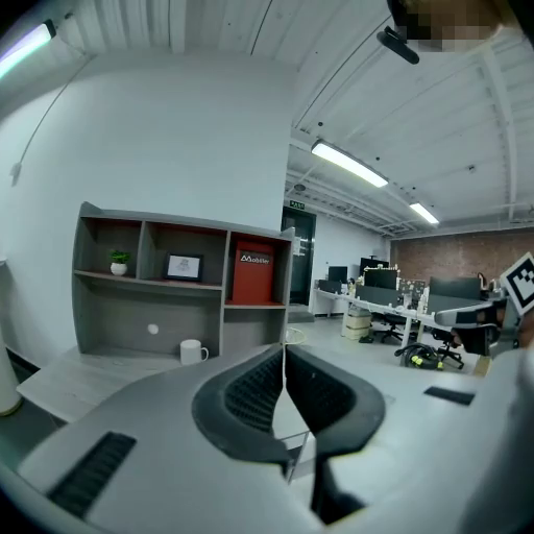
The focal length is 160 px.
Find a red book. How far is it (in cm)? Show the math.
Pixel: (253, 273)
Edges: (233, 272), (273, 275)
Size in the image = sqrt((273 - 233)^2 + (275 - 272)^2) = 40 px
Physical size: about 17.5 cm
Depth = focal length * physical size / size in the image = 160 * 17.5 / 40 = 70.0 cm
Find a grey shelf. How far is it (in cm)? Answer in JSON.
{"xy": [149, 304], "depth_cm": 55.3}
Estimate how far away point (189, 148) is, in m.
0.593
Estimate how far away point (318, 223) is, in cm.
399.3
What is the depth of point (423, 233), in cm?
378.5
